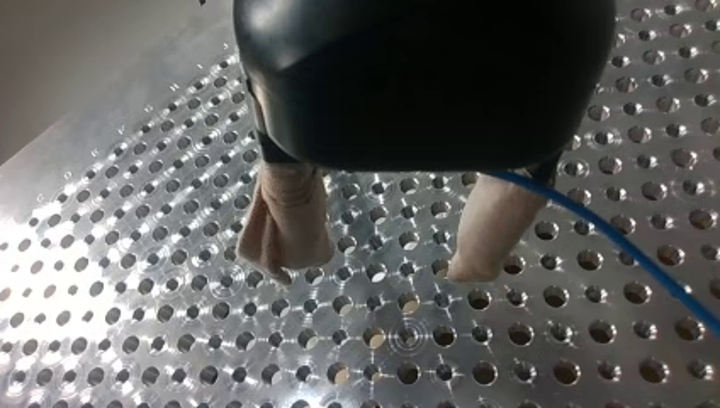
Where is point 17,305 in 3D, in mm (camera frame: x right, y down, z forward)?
(-177, 43, 263)

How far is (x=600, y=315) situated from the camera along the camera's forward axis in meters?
0.19

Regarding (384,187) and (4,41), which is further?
(4,41)

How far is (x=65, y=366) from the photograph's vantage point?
0.782 ft

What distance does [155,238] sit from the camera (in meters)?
0.26

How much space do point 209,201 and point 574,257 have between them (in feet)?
0.57

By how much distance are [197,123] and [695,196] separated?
246mm

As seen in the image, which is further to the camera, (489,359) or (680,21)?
(680,21)

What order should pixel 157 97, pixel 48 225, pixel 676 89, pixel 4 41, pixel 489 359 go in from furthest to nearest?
pixel 4 41 > pixel 157 97 > pixel 48 225 > pixel 676 89 > pixel 489 359

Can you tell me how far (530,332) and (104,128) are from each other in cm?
26.8

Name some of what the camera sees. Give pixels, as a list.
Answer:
- blue cable (610, 237)

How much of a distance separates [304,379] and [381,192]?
0.09m

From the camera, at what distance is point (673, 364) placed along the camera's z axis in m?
0.17

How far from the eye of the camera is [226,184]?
10.48 inches

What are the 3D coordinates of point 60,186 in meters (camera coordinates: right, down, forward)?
(-0.175, -0.019, 0.297)

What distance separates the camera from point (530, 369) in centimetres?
18.6

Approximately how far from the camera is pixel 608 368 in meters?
0.18

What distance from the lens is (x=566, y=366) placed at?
0.601 ft
